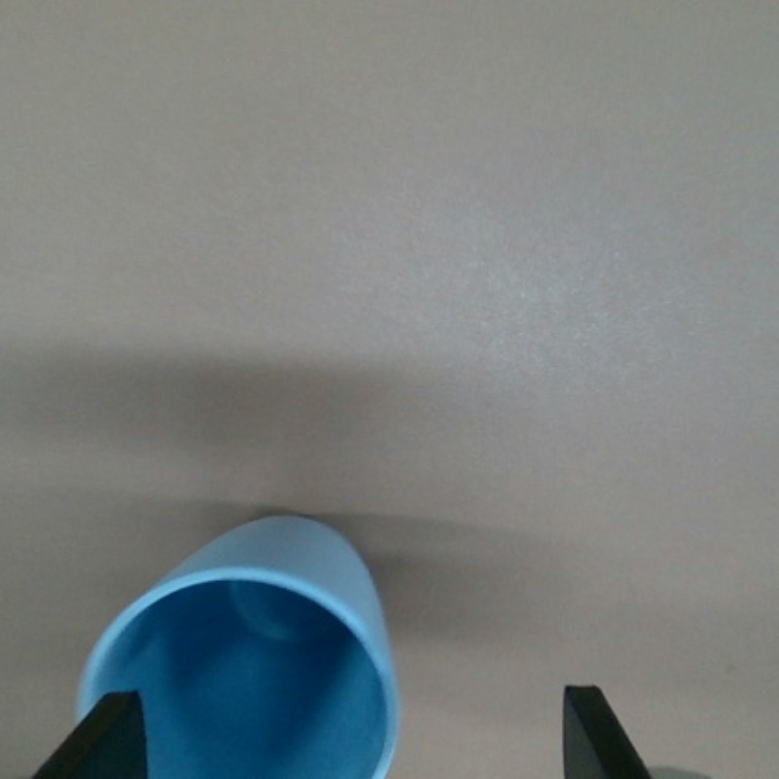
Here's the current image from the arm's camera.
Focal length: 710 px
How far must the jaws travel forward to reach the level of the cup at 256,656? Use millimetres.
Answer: 94
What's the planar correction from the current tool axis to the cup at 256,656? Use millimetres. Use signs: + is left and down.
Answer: [+42, +29]
